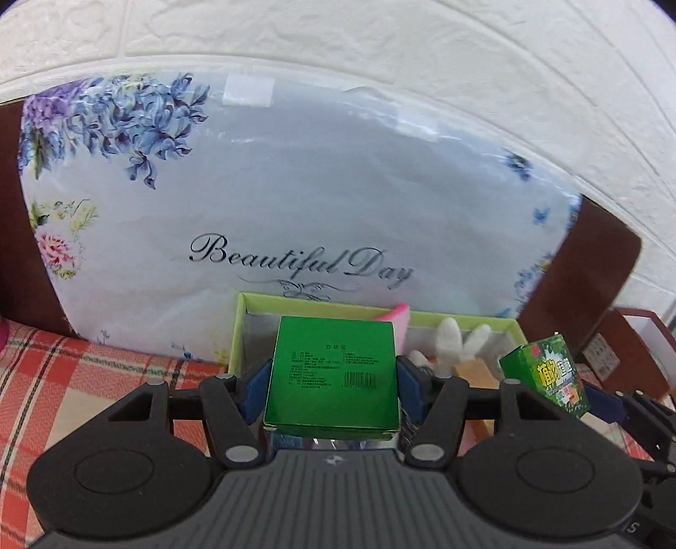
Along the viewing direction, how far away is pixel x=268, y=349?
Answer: I'd say 28.5 centimeters.
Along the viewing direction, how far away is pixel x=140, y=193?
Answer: I'd say 18.0 centimeters.
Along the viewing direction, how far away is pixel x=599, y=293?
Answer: I'd say 31.1 centimeters.
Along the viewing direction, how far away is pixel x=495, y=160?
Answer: I'd say 19.6 centimeters.
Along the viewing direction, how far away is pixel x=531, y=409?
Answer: I'd say 7.6 centimeters.
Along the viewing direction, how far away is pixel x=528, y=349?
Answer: I'd say 15.8 centimeters.
